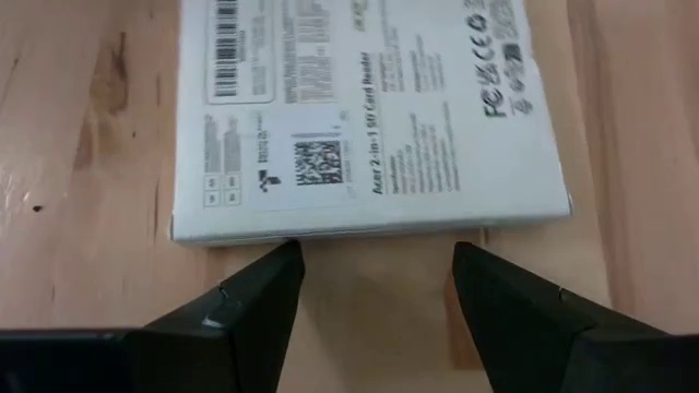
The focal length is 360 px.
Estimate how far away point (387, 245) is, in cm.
10.9
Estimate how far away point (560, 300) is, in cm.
6.8
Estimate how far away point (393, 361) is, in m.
0.10
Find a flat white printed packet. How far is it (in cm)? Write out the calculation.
Position in the image: (366, 120)
Edges: (177, 121), (549, 121)
Apparent size = 549 − 177 = 372 px
Physical size ≈ 10.7 cm
Depth = focal length × physical size / apparent size = 360 × 10.7 / 372 = 10.4 cm
